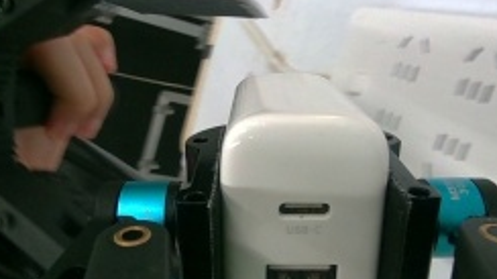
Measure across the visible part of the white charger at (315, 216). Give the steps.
Actual span ≈ 2.9 cm
Opposite edges: (225, 216), (379, 216)
Apparent span = 379 - 225 = 154 px
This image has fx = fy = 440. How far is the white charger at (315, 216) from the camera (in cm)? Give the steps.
Distance = focal length × actual span / apparent span = 440 × 2.9 / 154 = 8.3 cm
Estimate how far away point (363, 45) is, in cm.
25.3
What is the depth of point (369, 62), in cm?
24.6
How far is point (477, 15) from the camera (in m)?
0.222
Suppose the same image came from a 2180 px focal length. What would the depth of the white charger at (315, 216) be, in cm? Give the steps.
Distance = focal length × actual span / apparent span = 2180 × 2.9 / 154 = 41.1 cm
